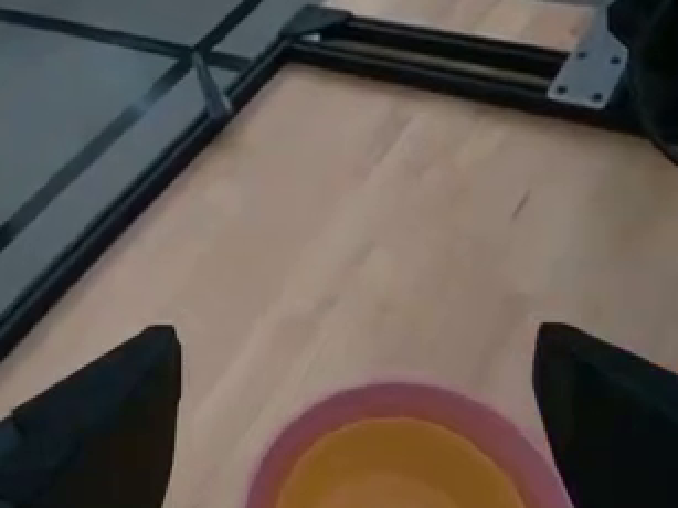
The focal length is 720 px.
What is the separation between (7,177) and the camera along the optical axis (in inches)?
75.19

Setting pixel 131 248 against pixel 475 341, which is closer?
pixel 475 341

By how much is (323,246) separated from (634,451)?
500 mm

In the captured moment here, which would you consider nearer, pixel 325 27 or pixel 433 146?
pixel 433 146

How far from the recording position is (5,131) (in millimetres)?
2062

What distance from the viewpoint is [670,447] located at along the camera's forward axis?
0.077 metres

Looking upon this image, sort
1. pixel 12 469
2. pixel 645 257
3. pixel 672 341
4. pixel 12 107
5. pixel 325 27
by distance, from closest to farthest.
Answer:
1. pixel 12 469
2. pixel 672 341
3. pixel 645 257
4. pixel 325 27
5. pixel 12 107

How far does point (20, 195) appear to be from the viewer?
6.093 ft

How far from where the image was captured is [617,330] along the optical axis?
494mm

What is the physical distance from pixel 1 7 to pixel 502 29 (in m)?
2.430

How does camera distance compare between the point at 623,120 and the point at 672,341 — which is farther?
the point at 623,120

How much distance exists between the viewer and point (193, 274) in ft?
1.901

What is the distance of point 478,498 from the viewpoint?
344 millimetres

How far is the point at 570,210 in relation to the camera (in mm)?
570

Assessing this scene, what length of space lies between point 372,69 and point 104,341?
37.0 cm

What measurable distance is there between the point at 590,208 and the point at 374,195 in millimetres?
172

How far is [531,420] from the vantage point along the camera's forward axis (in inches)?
18.07

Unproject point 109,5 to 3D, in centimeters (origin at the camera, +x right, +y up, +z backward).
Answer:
(-81.2, 87.8, -245.6)

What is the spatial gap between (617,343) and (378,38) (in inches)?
16.01

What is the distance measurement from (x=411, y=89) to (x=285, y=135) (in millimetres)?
132

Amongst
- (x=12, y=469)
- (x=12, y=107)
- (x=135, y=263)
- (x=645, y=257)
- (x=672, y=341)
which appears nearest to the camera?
(x=12, y=469)

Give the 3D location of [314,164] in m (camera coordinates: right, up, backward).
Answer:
(-0.023, 0.081, -0.647)

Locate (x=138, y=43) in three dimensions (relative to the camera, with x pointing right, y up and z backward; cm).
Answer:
(-65.0, 68.1, -225.5)
